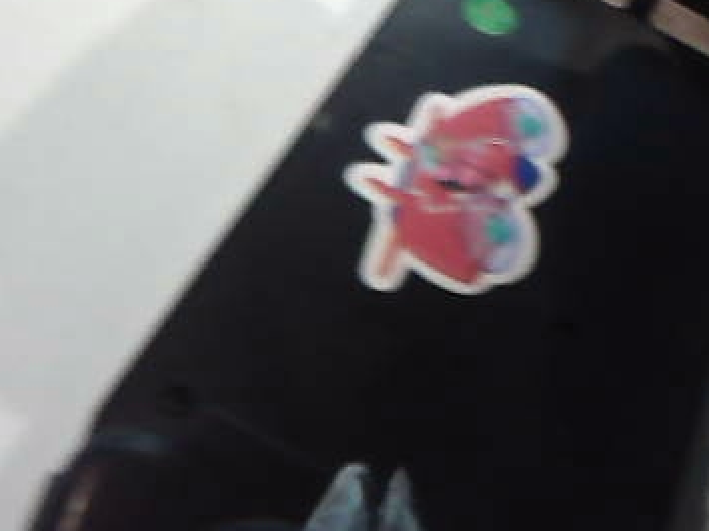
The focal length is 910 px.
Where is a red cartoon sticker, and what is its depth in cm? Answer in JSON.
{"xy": [473, 155], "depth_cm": 15.8}
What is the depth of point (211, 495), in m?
0.11
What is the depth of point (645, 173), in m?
0.17
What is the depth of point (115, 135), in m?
0.17
